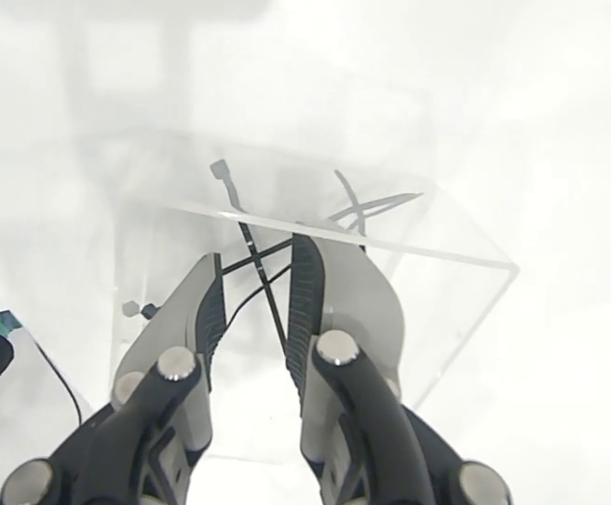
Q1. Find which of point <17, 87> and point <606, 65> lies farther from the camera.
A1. Point <606, 65>.

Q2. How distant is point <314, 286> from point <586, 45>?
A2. 0.098 metres.

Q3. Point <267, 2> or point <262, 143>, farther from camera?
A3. Point <262, 143>.

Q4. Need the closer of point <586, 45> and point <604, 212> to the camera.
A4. Point <586, 45>.

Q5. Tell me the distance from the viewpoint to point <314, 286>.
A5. 0.106 metres.

